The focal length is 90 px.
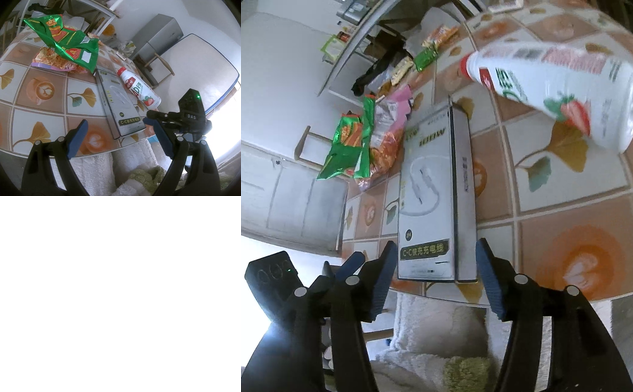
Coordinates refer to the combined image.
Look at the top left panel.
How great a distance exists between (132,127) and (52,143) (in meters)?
0.160

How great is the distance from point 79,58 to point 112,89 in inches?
4.47

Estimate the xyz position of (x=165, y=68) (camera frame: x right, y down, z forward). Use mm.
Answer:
(872, -553, 1648)

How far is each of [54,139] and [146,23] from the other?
8.678 feet

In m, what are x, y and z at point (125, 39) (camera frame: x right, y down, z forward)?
(0.106, -1.461, 2.067)

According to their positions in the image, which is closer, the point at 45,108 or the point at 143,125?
the point at 45,108

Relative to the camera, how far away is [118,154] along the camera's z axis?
21.2 cm

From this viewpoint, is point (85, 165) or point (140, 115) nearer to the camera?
point (85, 165)

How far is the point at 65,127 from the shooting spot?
124mm

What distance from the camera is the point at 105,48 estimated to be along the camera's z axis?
1.661 ft

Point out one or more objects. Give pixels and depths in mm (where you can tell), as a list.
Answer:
- grey cabinet (158, 36): 1531 mm
- flat grey cable box (117, 103)
- green wrapper (65, 39): 183 mm
- orange snack bag (57, 63): 152 mm
- white strawberry-drink bottle (139, 89): 324 mm
- wooden stool (165, 64): 1206 mm

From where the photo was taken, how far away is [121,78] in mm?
356

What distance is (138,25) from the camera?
5.927ft

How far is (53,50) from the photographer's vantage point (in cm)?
14.7

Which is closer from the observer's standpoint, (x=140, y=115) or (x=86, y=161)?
(x=86, y=161)

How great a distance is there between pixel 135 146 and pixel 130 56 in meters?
1.965

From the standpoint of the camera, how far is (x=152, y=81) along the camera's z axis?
114.4cm

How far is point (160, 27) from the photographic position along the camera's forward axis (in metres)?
1.416
